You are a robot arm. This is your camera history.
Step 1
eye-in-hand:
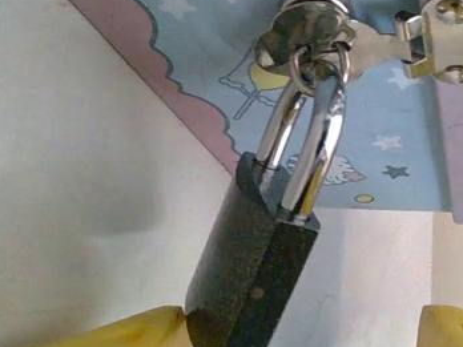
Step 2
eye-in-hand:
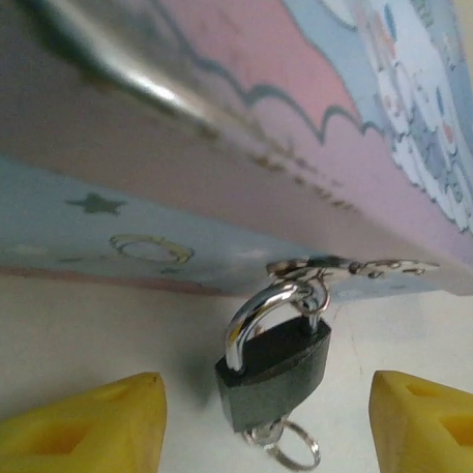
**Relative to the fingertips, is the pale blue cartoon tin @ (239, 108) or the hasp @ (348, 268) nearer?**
The hasp.

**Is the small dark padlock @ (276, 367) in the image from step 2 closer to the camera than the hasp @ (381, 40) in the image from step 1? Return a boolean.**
False

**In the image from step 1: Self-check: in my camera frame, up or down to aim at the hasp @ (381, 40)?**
Up.

